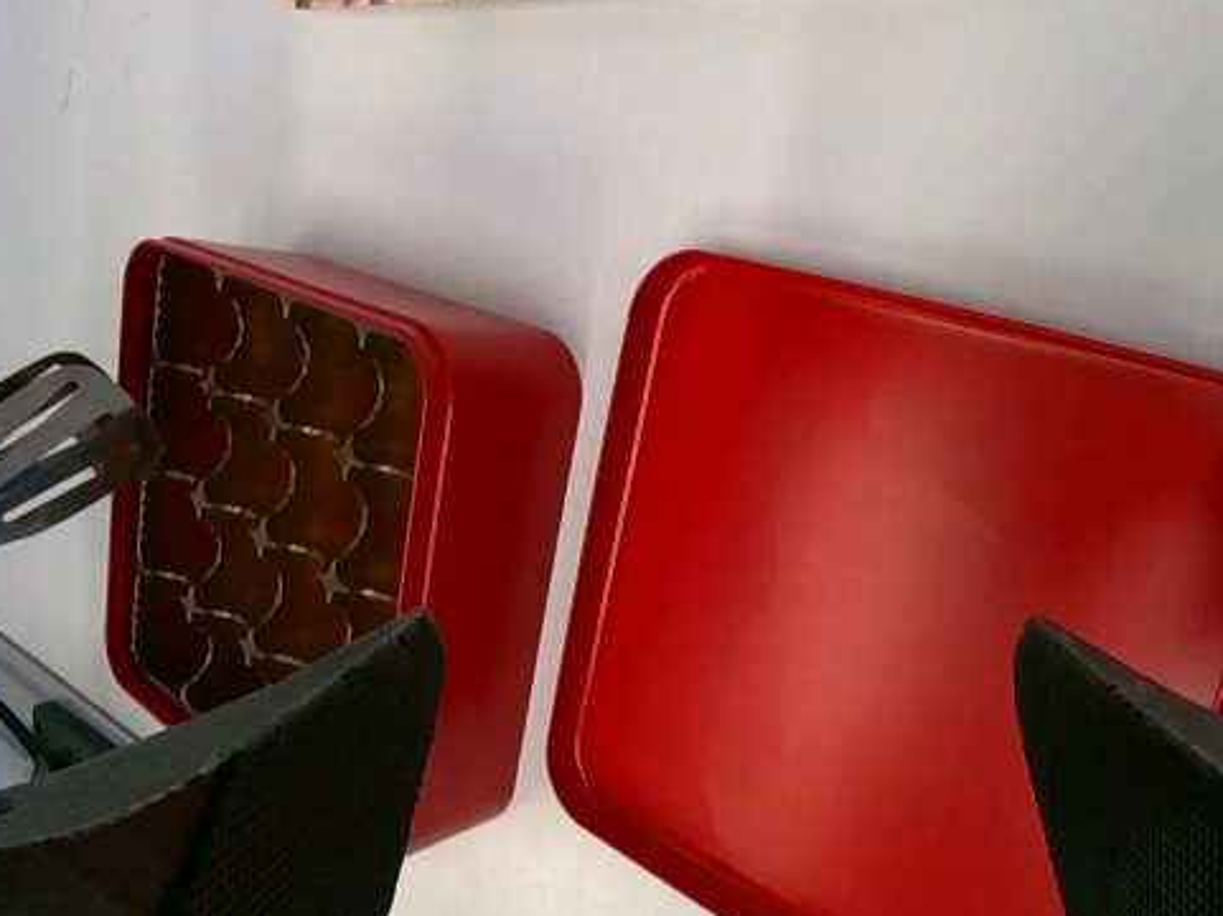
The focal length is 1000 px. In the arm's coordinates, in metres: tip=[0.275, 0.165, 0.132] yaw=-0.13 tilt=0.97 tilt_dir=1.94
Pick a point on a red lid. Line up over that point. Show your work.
Red lid: at (944, 652)
Going straight down, the gripper lands at: (1008, 570)
Gap right in the image ≈ -0.017 m
Gap up in the image ≈ -0.022 m
Image right, in the arm's axes = (cos(yaw), sin(yaw)) = (cos(-0.13), sin(-0.13)) = (0.992, -0.130)
Image up, in the arm's axes = (-sin(yaw), cos(yaw)) = (0.130, 0.992)
Move = gap right * image right + gap up * image up = -0.017 * (0.992, -0.130) + (-0.022) * (0.130, 0.992) = (-0.020, -0.020) m
Goal = tip + move = (0.275, 0.165) + (-0.020, -0.020) = (0.255, 0.145) m
Distance to move = sqrt((-0.020)^2 + (-0.020)^2) = 0.028 m
Lined up before moving (within 0.02 m)? 0.028 >= 0.02, so no
